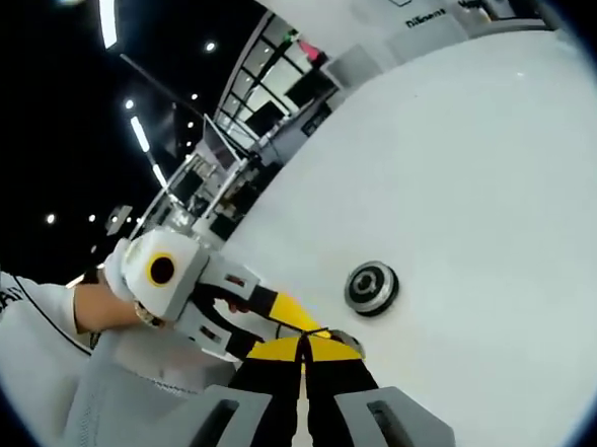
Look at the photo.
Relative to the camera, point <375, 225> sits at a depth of 21 cm.
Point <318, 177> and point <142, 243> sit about 35 cm from each other.
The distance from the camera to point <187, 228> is 482 cm.
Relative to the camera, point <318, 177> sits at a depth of 43 cm.
